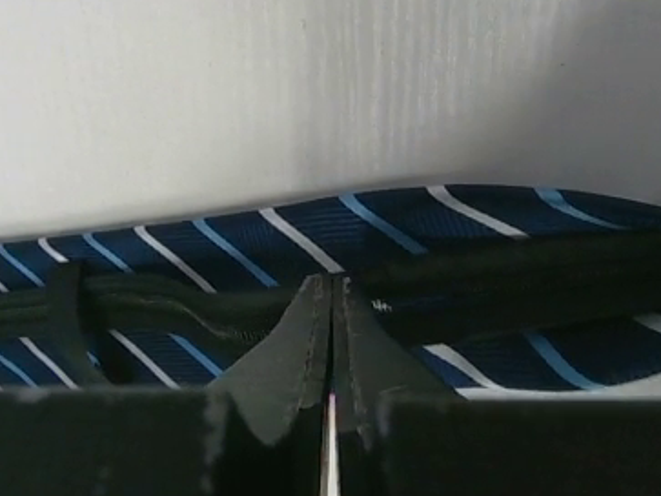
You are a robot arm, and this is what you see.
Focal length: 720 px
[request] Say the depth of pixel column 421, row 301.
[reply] 6.1 inches.
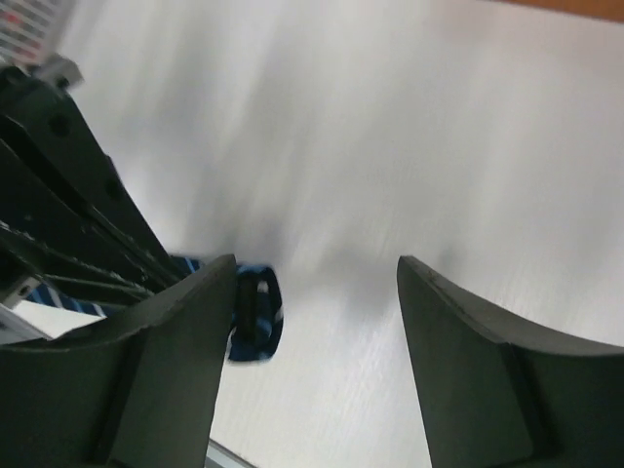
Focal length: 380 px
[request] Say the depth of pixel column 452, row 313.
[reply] 3.8 inches.
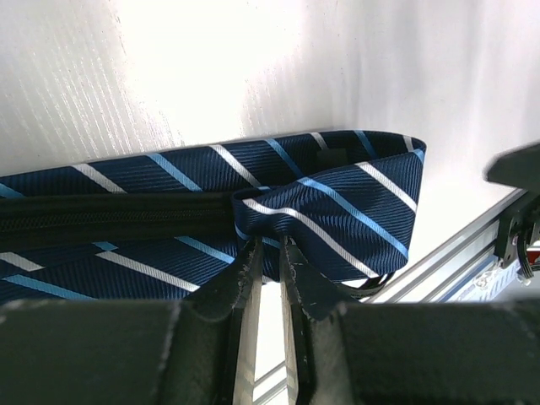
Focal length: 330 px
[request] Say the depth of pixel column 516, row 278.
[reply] 15.4 inches.
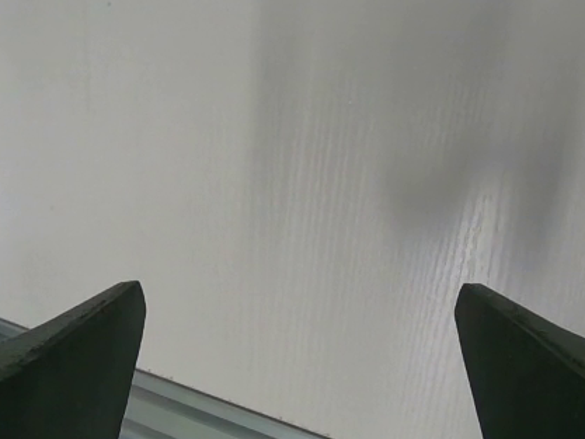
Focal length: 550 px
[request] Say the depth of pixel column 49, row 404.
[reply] 3.6 inches.
